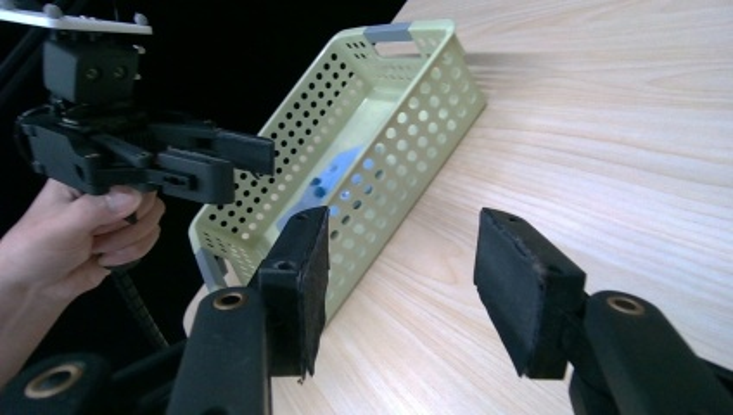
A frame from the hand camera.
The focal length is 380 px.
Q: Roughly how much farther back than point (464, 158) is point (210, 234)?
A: 10.2 cm.
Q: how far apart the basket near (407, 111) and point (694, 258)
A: 19.8 cm.
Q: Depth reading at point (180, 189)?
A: 20.4 cm.
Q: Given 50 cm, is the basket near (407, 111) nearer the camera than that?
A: Yep.
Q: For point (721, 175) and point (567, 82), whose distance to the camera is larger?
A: Point (567, 82).
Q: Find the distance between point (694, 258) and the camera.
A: 18.9 cm.
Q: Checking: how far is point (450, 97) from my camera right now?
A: 31.7 cm.
